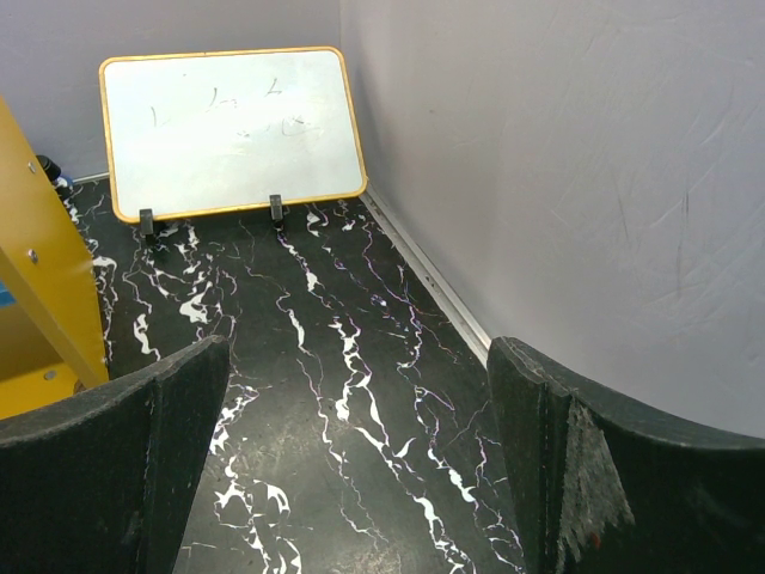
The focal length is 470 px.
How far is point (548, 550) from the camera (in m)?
0.100
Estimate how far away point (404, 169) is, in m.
0.584
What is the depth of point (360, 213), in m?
0.603
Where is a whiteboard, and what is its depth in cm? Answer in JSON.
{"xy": [213, 132], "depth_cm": 56.9}
